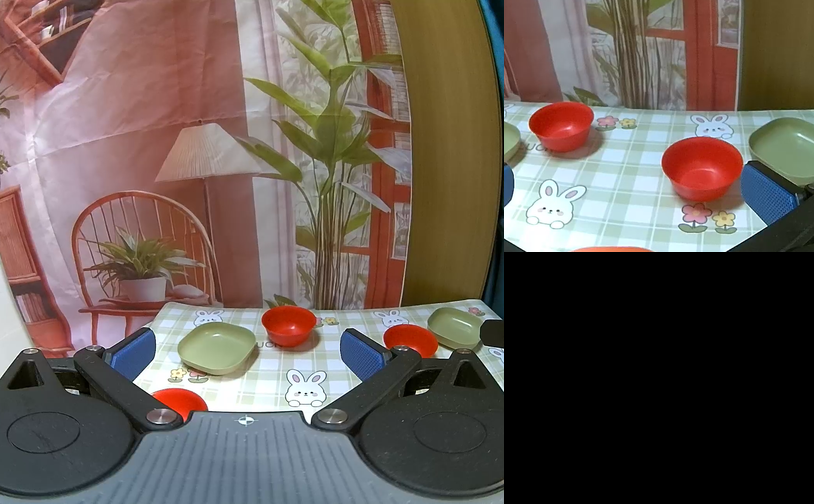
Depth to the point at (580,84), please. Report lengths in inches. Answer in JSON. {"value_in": 30.7}
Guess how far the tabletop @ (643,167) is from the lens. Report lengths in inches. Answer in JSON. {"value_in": 23.1}
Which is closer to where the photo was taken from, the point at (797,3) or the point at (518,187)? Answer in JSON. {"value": "point at (518,187)"}
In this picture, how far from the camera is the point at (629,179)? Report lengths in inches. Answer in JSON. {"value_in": 22.1}
